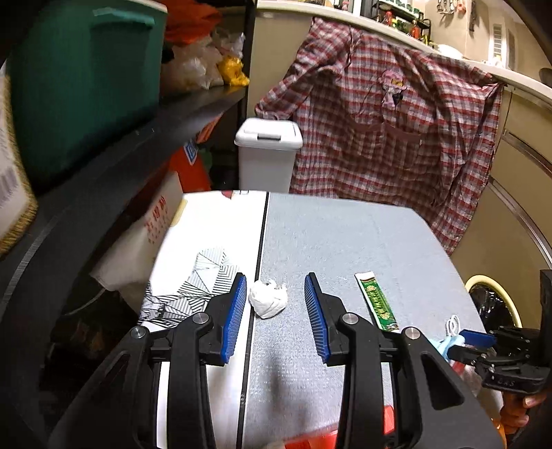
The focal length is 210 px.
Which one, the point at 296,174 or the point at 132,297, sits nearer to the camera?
the point at 132,297

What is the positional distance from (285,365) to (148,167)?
9.24 inches

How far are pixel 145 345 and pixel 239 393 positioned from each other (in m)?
0.140

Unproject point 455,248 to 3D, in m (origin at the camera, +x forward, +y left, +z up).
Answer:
(0.571, -0.656, -0.087)

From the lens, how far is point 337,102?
0.672 metres

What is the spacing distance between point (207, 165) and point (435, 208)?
2.875 ft

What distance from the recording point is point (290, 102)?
0.665 metres

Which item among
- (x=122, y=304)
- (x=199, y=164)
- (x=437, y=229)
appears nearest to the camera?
(x=122, y=304)

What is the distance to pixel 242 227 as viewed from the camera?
30.8cm

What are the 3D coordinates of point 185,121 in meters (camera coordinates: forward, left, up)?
(0.241, 0.121, 0.138)

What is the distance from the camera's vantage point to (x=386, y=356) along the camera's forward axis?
6.3cm

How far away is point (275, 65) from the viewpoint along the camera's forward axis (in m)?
0.598

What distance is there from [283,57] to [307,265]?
2.329 ft

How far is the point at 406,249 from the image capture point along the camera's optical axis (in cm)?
31.5

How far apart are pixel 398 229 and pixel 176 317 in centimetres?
38.6

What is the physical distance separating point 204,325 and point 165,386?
0.496ft

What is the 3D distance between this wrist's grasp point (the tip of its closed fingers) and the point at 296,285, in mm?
125

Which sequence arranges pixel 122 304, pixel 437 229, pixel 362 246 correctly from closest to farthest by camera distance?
pixel 122 304 < pixel 362 246 < pixel 437 229

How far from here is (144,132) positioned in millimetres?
176

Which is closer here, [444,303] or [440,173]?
[444,303]

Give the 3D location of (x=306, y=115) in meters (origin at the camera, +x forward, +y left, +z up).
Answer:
(0.699, -0.111, 0.399)

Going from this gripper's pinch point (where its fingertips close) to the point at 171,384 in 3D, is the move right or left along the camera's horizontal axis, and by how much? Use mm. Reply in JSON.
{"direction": "left", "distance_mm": 30}

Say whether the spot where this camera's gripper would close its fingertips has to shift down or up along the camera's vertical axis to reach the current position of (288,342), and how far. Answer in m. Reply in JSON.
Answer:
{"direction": "down", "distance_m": 0.084}

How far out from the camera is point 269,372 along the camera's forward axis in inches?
6.54

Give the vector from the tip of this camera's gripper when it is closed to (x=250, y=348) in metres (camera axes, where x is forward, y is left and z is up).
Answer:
(0.052, 0.025, -0.086)

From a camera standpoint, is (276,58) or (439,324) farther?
(276,58)

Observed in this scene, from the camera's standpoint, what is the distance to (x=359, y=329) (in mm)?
68
